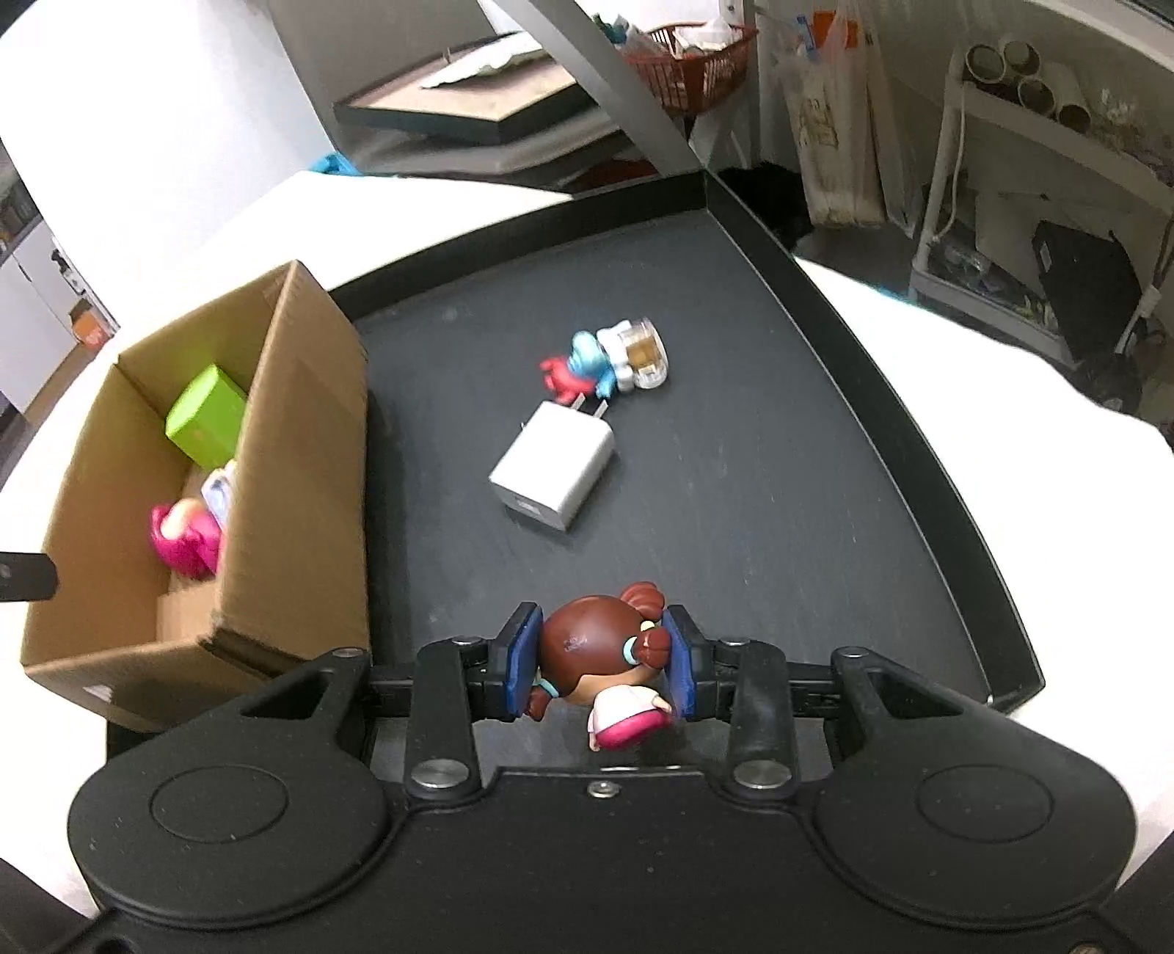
Is the black tray seen at (772, 485) closer to the image's left edge than to its right edge?
No.
If the robot was trying to centre the black tray seen at (772, 485), did its aim overshoot to the left?
Yes.
